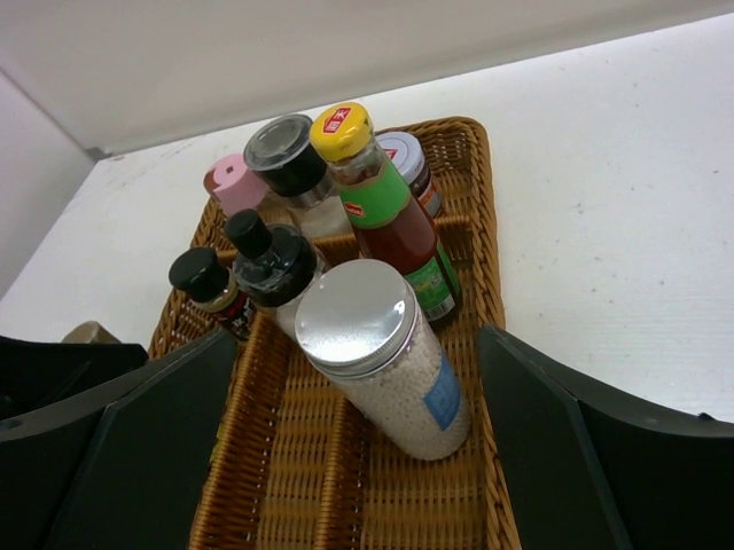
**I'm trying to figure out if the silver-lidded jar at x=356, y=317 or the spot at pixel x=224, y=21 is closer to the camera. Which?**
The silver-lidded jar at x=356, y=317

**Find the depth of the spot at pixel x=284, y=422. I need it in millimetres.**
361 millimetres

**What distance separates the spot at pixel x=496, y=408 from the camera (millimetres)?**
127 millimetres

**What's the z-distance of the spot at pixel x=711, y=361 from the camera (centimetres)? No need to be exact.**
29 centimetres

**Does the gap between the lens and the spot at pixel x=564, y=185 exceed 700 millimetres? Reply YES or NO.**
NO

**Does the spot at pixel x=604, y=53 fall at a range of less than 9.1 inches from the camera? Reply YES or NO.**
NO

